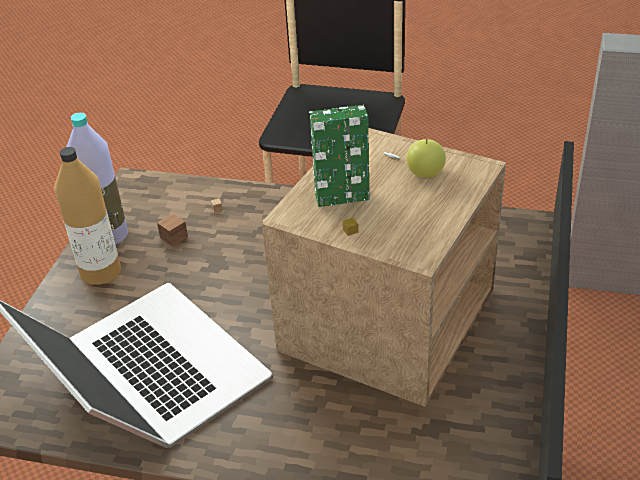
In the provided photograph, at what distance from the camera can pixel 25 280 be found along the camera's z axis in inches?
128.08

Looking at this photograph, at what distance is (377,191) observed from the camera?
1.584 m

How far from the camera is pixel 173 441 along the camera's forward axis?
61.56 inches

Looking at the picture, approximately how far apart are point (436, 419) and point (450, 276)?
0.256m

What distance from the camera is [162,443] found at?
1544 mm

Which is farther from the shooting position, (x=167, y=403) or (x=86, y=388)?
(x=167, y=403)

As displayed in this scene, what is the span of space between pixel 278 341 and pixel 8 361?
529 millimetres

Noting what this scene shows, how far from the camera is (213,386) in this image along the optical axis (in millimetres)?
1653

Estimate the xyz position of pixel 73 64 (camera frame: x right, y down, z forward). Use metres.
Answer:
(-1.232, -0.877, 4.489)

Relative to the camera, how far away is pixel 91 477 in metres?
2.581

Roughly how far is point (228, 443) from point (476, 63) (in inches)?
122.81

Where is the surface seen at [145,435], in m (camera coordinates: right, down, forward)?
(-0.292, 0.327, 1.503)

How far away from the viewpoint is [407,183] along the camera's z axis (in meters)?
1.598

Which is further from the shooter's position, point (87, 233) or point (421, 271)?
point (87, 233)

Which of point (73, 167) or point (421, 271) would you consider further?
point (73, 167)

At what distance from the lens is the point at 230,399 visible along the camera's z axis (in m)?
1.629

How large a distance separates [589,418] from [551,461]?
4.779 ft
